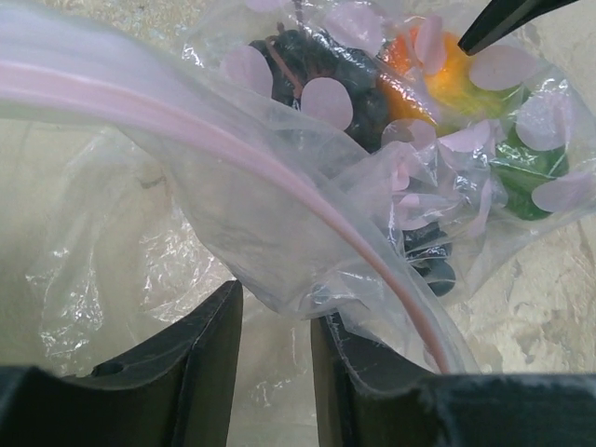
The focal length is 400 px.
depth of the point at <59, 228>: 0.18 m
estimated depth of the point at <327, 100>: 0.17 m
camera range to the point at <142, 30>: 0.22 m
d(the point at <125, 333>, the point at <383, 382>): 0.14 m
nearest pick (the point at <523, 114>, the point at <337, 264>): The point at <337, 264>
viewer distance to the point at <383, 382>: 0.07 m
